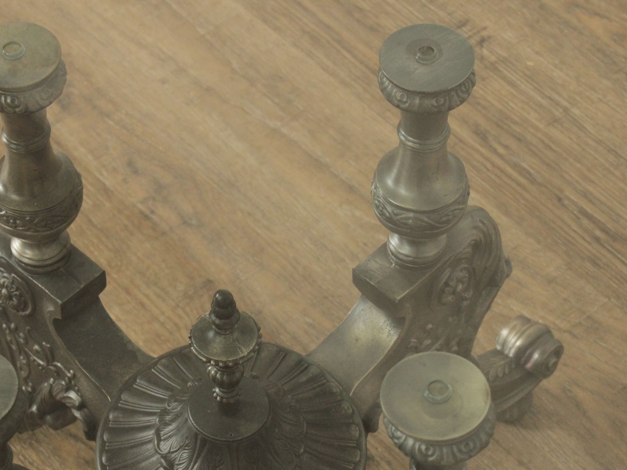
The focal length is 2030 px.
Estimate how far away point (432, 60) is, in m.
1.687
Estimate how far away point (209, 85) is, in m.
2.359
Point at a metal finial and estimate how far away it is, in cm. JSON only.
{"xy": [225, 344], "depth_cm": 164.3}
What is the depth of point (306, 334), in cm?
215.8
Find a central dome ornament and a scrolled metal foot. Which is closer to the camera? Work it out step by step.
Central dome ornament: pixel (230, 447), depth: about 173.9 cm
Scrolled metal foot: pixel (519, 365), depth: about 201.3 cm
Comparison: 173.9 < 201.3
Answer: central dome ornament
